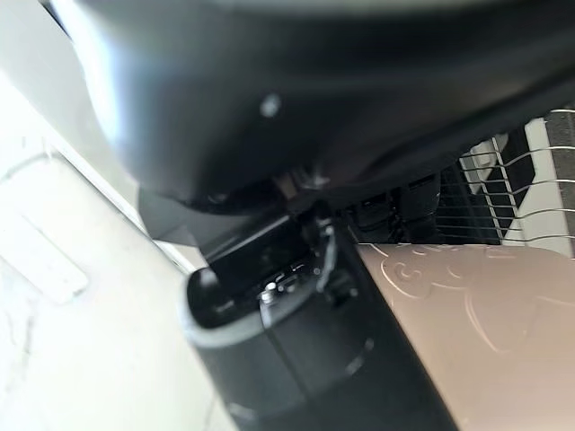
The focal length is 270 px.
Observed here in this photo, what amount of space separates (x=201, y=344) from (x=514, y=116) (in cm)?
9.2

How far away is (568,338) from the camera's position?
7.4 cm

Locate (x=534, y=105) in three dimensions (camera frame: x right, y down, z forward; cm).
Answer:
(5.8, -2.8, 6.3)

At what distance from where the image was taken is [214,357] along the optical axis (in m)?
0.062

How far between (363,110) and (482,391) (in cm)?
6.9

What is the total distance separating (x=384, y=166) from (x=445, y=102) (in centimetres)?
1.7

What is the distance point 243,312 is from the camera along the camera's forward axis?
66mm

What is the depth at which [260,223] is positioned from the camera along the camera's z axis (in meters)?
0.071

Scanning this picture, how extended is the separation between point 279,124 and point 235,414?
66 millimetres

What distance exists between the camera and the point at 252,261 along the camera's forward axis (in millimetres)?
70

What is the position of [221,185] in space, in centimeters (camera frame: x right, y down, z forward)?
(-1.6, -0.9, 6.4)

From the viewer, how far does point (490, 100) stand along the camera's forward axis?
5.9 cm

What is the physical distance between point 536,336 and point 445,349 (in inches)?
1.17

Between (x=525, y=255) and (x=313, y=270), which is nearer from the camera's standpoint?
(x=313, y=270)

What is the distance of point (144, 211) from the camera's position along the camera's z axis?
7.3 centimetres

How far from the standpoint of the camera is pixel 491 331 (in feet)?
0.237

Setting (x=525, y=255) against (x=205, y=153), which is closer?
(x=205, y=153)

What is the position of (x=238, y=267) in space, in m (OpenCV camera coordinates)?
(-0.013, 0.011, 0.070)

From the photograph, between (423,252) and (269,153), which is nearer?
(269,153)

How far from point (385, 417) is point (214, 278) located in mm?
51

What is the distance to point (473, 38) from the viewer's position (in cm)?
4.9
